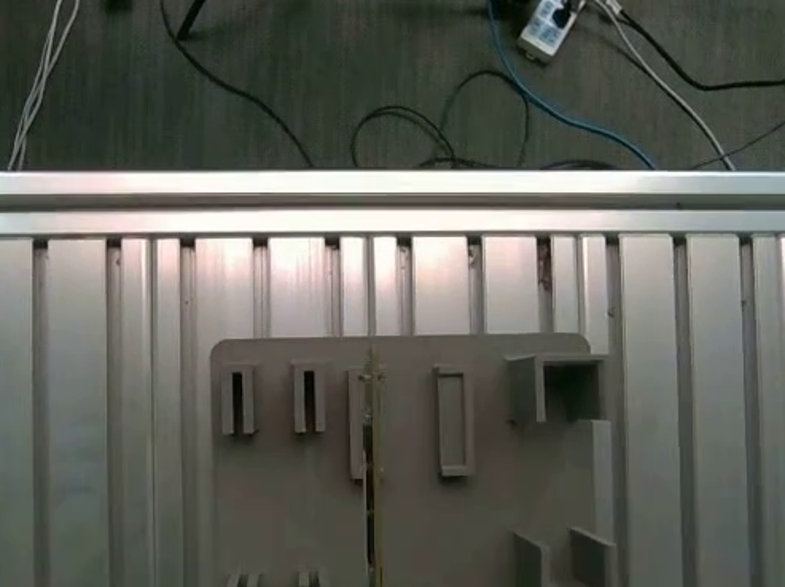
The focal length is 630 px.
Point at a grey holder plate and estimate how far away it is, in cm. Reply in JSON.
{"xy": [287, 516], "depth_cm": 33.6}
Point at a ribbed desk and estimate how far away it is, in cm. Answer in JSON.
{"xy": [18, 468], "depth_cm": 33.7}
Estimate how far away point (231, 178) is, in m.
0.347
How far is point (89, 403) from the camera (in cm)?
34.0
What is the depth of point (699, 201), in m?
0.366
